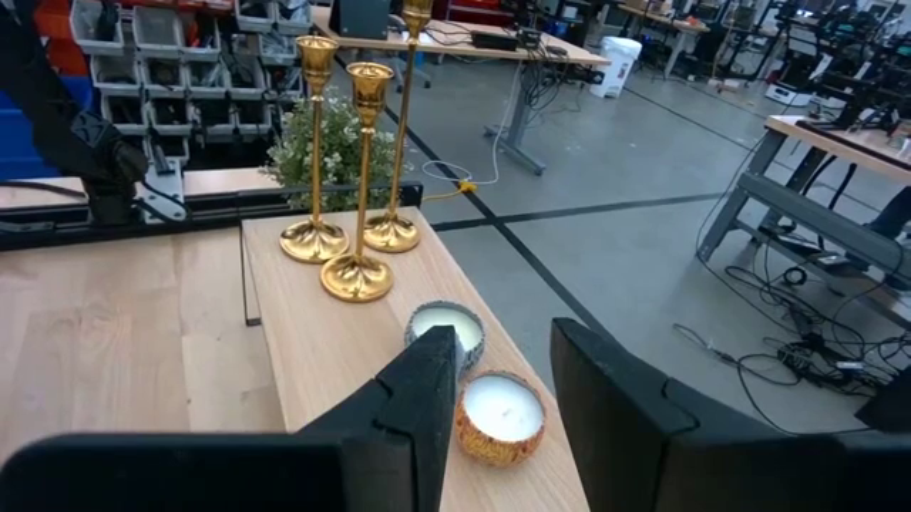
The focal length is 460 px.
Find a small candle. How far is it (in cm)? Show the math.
Pixel: (504, 410)
Endpoints: (467, 387), (538, 428)
Span in pixels = √((538 - 467)² + (428 - 387)²) = 82 px
True span ≈ 5.4 cm
Depth = focal length × true span / span in pixels = 460 × 5.4 / 82 = 30.3 cm
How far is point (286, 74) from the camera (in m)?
2.337
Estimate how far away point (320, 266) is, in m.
0.436
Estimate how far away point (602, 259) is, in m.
2.441
